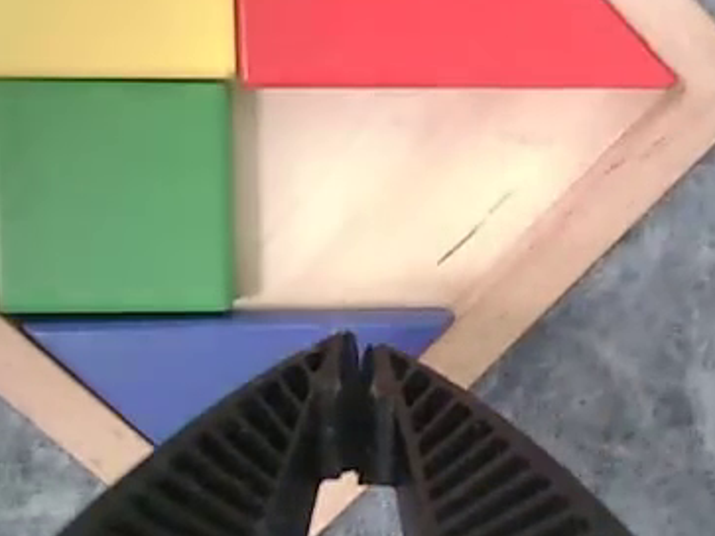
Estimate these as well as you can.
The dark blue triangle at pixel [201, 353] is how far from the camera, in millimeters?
The estimated depth of the dark blue triangle at pixel [201, 353] from the camera is 147 mm.
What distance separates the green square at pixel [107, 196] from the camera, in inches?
Along the camera's viewing axis, the green square at pixel [107, 196] is 5.5 in out.
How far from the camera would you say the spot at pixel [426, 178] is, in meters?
The spot at pixel [426, 178] is at a depth of 0.146 m.
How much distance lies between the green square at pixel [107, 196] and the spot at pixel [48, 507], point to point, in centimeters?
The spot at pixel [48, 507] lies at a distance from the green square at pixel [107, 196] of about 5.7 cm.
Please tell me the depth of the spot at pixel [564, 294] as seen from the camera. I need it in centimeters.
From the viewpoint of this photo, the spot at pixel [564, 294] is 15.2 cm away.
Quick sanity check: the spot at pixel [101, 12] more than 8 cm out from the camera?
yes
